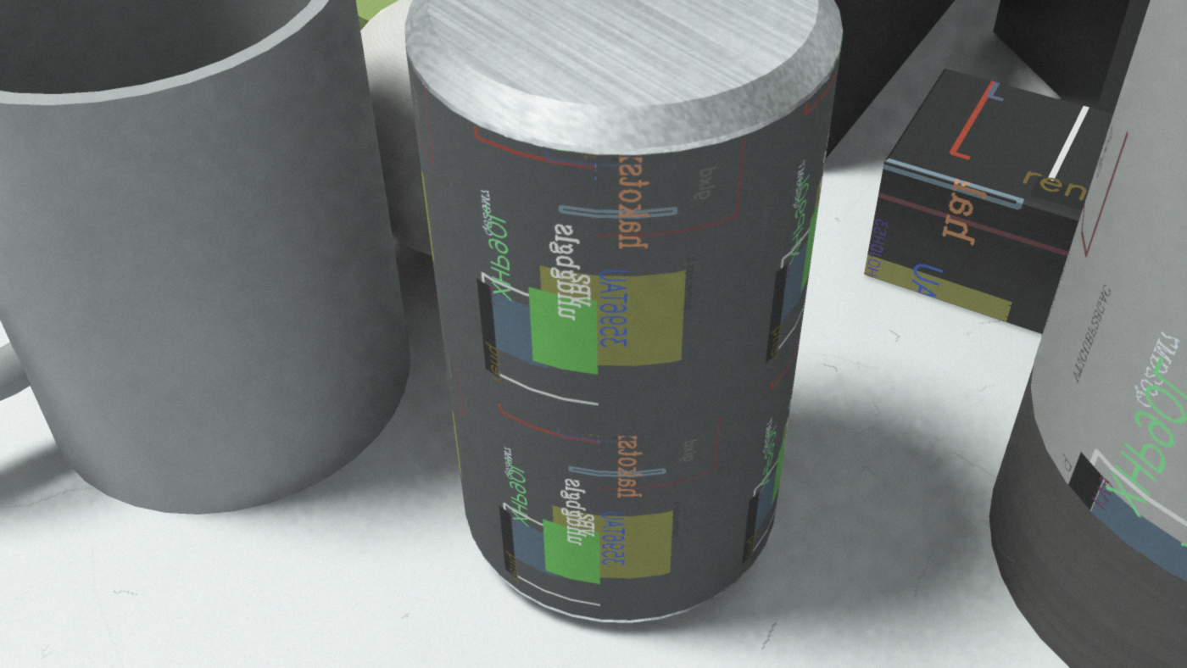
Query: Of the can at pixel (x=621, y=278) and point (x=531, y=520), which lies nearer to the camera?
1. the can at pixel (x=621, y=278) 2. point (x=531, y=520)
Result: 1. the can at pixel (x=621, y=278)
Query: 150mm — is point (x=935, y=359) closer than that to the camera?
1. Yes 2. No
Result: 2. No
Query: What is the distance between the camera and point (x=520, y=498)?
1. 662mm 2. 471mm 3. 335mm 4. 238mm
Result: 4. 238mm
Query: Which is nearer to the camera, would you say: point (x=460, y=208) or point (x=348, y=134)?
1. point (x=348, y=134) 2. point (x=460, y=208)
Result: 2. point (x=460, y=208)
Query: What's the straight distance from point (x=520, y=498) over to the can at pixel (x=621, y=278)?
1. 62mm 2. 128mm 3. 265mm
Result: 1. 62mm
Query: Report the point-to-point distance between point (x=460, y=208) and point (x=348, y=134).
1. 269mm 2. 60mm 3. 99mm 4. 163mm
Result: 2. 60mm
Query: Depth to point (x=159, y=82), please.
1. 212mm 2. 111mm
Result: 1. 212mm
